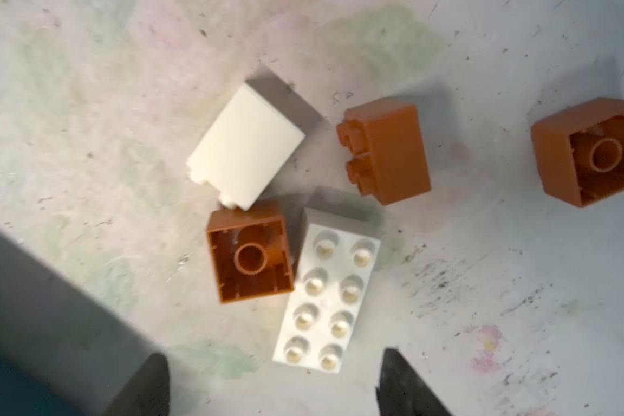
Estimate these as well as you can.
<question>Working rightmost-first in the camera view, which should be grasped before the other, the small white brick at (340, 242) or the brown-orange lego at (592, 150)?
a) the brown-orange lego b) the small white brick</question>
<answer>a</answer>
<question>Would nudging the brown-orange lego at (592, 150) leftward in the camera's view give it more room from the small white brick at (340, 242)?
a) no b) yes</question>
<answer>a</answer>
